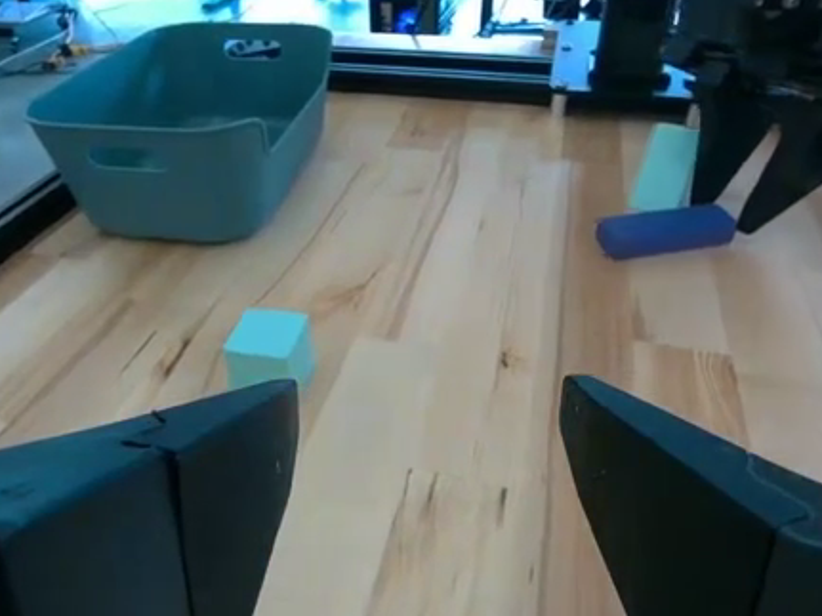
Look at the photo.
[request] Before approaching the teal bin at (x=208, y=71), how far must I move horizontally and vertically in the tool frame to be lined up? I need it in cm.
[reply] Left 14 cm, up 6 cm
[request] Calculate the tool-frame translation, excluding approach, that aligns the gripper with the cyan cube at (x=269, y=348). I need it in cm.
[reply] Left 5 cm, down 5 cm
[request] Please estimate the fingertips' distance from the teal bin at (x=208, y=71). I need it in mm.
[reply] Approx. 447 mm
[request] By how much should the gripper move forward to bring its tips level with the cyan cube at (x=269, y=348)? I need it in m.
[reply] Approx. 0.14 m
